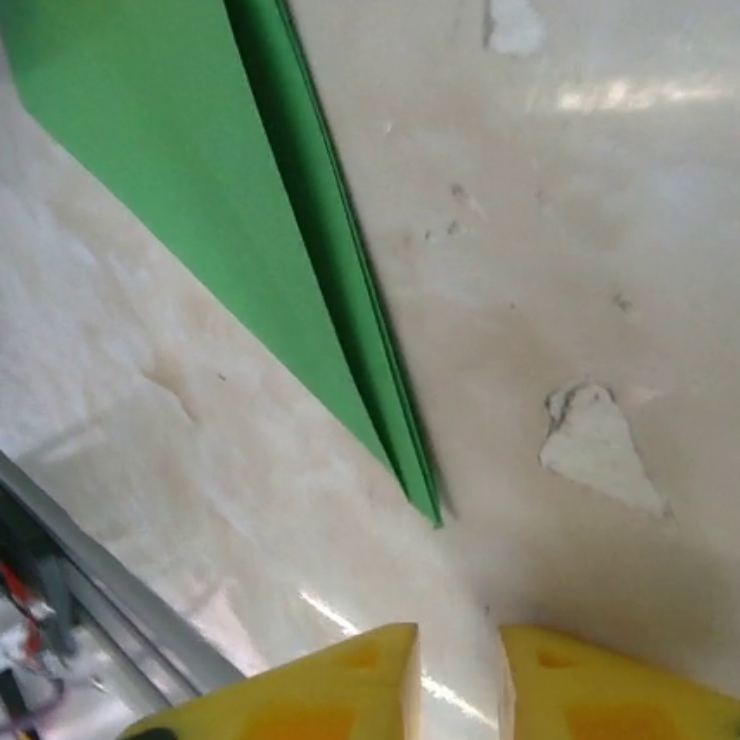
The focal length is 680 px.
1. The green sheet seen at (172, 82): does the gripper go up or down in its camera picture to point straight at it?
Pointing the TCP at the green sheet means moving it in the image up.
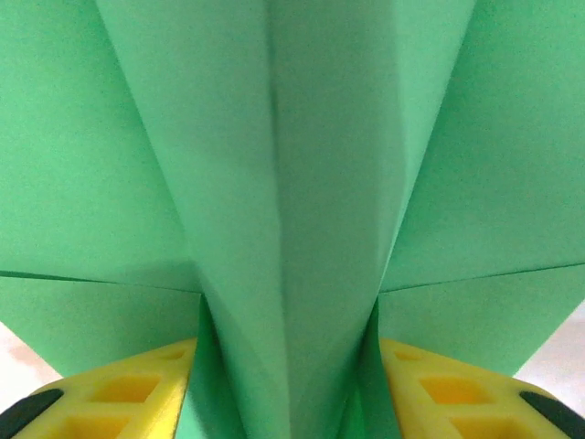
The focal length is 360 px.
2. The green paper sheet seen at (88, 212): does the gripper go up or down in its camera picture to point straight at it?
Pointing the TCP at the green paper sheet seen at (88, 212) means moving it in the image up.
